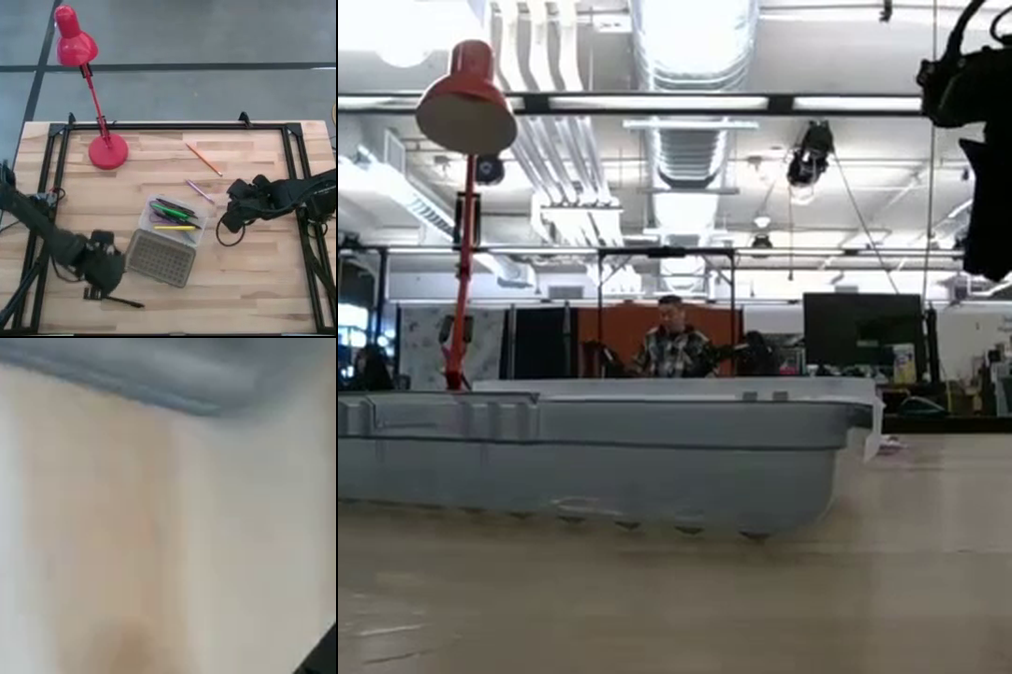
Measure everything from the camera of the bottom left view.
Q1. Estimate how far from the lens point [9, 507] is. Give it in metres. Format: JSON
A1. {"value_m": 0.206}

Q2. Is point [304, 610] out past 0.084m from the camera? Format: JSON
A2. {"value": true}

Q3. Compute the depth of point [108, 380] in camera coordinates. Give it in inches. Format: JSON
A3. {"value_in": 7.6}

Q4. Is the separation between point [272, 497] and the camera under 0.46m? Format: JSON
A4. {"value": true}

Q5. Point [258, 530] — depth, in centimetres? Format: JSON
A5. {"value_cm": 19.0}

